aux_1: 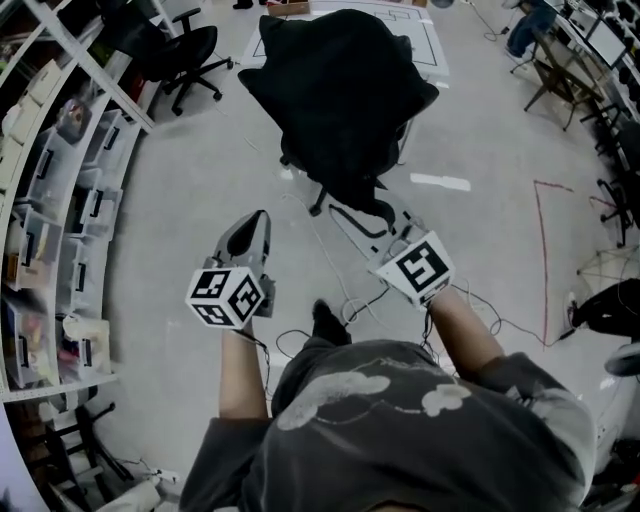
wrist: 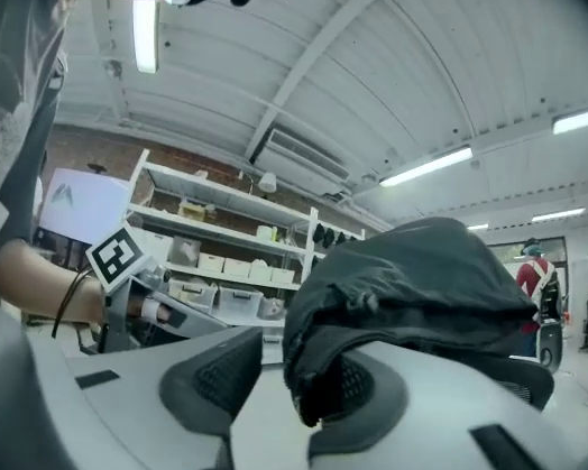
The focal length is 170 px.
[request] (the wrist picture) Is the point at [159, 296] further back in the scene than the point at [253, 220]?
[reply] no
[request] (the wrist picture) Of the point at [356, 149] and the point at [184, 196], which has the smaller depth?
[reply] the point at [184, 196]
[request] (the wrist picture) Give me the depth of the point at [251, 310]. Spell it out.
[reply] one hundred sixty-two centimetres
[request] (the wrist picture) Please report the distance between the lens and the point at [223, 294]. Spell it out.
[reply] one hundred fifty-two centimetres
